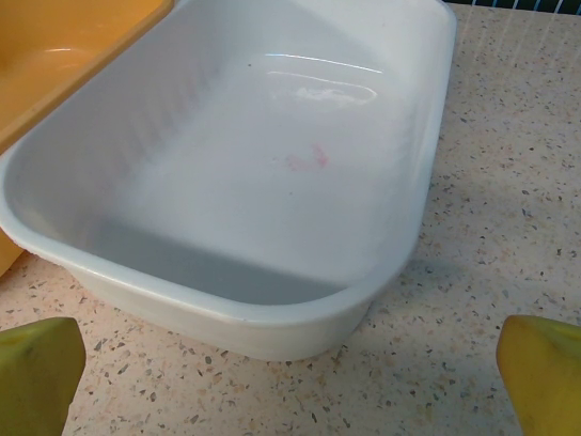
Getting the orange tray at 31,32 to the white plastic tray at 229,185 means moving it which way on screen, right or left?
Right
gripper goes 400 mm forward, fingertips short of the orange tray at 31,32? Reply YES or NO.
NO
Vertical direction only, in the image: which way is the white plastic tray at 229,185 from the orange tray at 31,32, up or down?
Down
